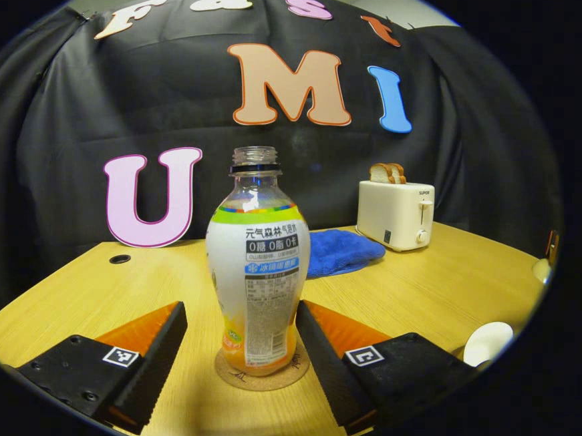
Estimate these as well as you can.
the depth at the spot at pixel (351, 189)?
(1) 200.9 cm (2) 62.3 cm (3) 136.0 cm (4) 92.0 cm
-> 2
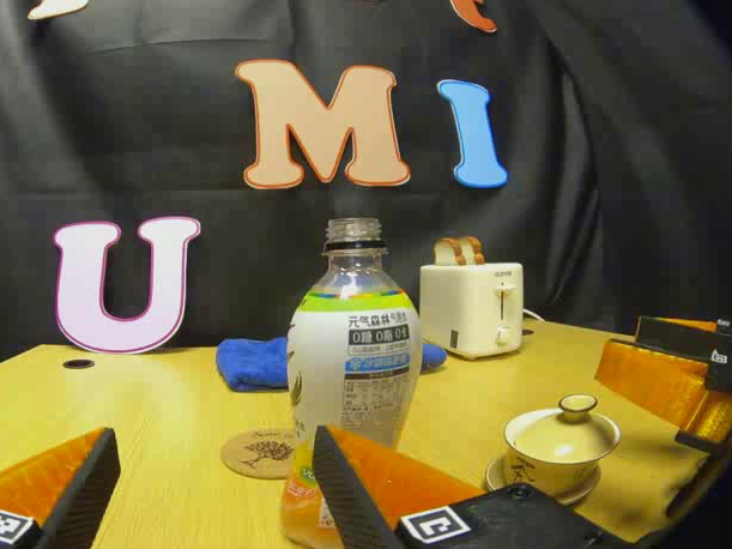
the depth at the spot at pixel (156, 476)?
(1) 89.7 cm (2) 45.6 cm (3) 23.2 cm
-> 3
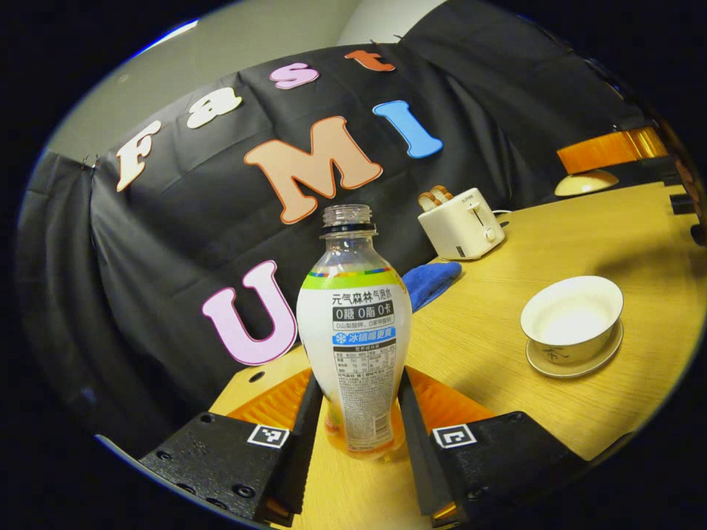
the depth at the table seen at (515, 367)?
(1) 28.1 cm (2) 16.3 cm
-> 2
